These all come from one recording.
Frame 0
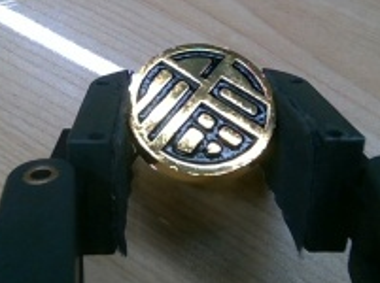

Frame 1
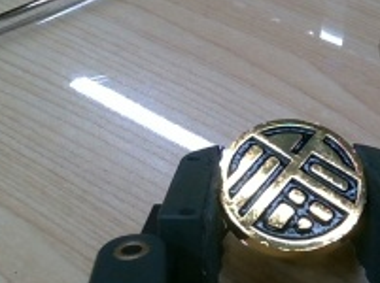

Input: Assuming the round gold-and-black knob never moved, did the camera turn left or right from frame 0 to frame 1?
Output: left
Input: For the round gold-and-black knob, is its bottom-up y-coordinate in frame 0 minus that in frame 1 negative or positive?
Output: positive
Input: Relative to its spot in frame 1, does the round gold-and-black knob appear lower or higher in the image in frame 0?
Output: higher
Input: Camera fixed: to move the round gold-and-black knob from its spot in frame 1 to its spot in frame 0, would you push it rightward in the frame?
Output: no
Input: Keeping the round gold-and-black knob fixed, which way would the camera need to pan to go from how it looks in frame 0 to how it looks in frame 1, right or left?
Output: left
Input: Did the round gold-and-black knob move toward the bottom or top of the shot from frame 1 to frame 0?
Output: top
